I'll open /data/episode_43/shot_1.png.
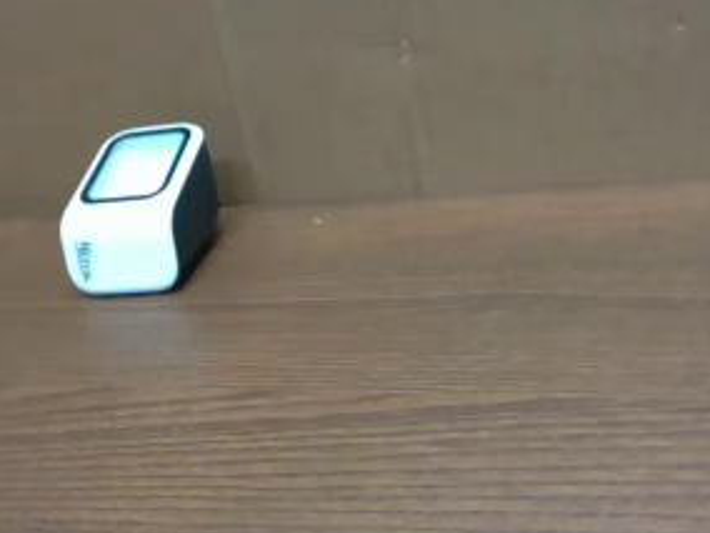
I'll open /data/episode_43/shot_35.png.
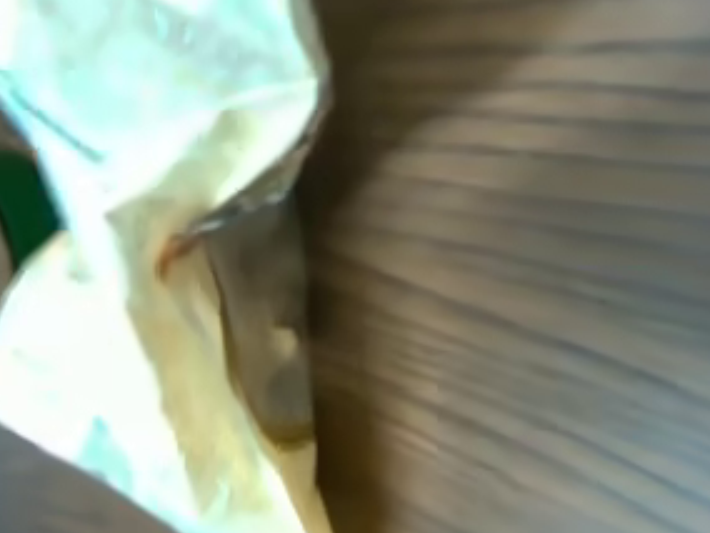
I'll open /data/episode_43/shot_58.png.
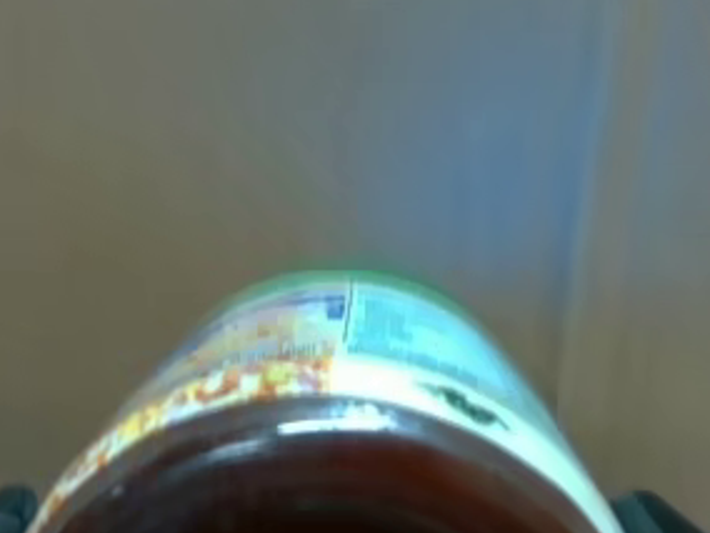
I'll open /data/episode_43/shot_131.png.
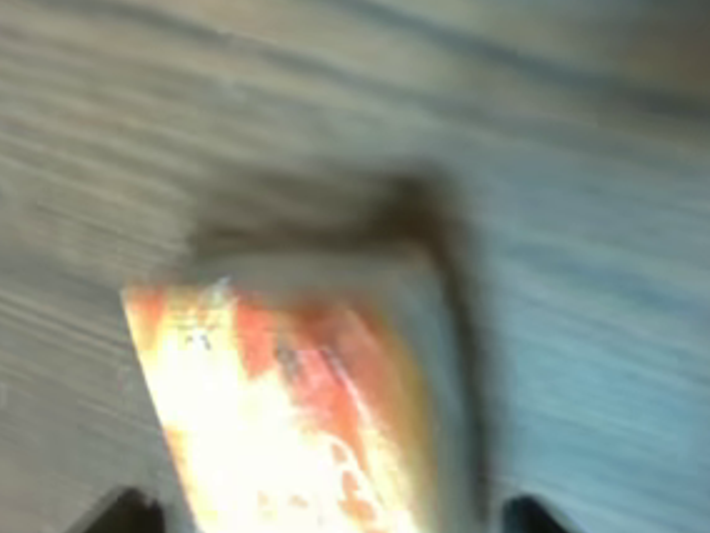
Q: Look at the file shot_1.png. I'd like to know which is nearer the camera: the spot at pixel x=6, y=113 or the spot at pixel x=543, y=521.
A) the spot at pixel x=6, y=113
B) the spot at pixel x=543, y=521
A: B
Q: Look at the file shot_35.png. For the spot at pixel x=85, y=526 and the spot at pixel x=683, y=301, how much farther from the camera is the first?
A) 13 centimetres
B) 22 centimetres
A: B
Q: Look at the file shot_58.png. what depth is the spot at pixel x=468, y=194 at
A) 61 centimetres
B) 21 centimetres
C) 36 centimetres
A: B
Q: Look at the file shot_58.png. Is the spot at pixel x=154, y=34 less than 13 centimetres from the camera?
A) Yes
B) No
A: B
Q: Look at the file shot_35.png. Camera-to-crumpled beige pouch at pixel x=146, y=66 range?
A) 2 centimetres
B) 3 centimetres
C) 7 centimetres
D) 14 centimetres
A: D
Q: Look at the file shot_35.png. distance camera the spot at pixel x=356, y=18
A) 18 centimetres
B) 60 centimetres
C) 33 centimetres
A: A
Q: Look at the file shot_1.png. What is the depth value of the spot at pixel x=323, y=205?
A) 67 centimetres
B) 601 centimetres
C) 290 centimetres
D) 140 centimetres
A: A
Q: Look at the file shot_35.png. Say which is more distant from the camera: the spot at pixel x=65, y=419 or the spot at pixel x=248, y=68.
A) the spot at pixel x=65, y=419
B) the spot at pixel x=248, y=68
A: A
